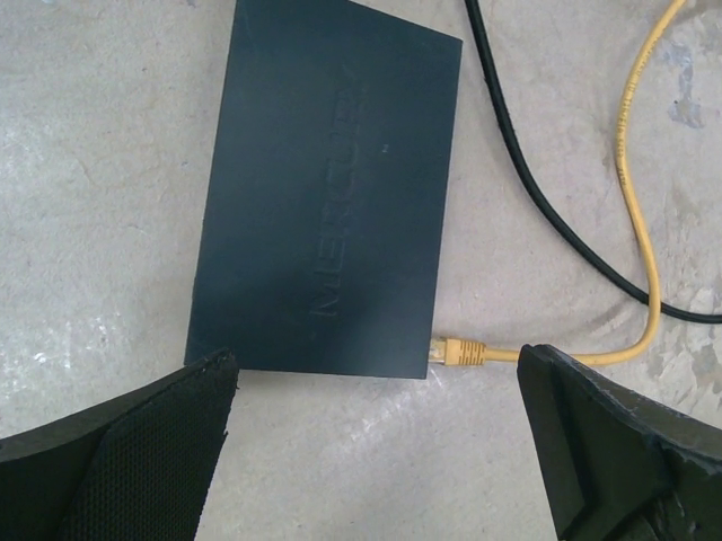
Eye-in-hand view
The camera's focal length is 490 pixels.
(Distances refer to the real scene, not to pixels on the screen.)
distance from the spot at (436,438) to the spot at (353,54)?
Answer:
They're about 18 centimetres apart.
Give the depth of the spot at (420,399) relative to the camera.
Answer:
Estimated at 24 centimetres.
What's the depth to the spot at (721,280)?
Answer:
It's 30 centimetres away.
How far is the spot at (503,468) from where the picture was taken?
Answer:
25 centimetres from the camera.
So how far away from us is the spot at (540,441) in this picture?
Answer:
Around 13 centimetres.
